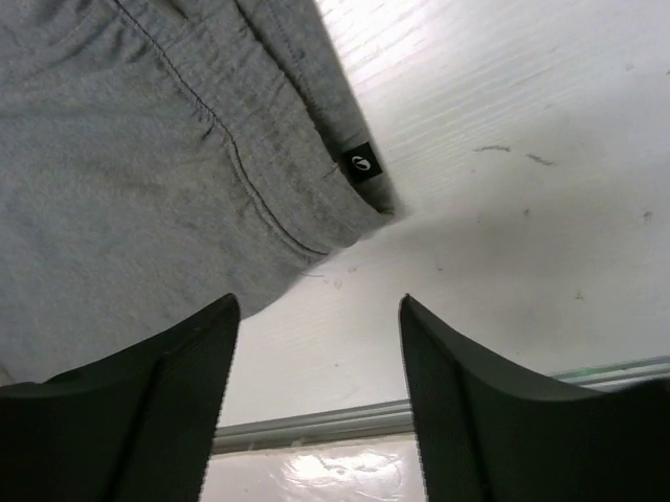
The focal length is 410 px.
* **range delta the spot at pixel 66,273 minus the spot at pixel 215,18:** 12.9 cm
* **the spot at pixel 66,273 / the spot at pixel 609,269 distance:** 37.5 cm
* **depth reading for the spot at pixel 18,220:** 31.3 cm
* **the spot at pixel 609,269 z-depth:** 20.2 cm
* **the spot at pixel 255,456 camera depth:** 36.7 cm
* **measured distance the spot at pixel 255,456 to the spot at pixel 150,292:** 17.8 cm
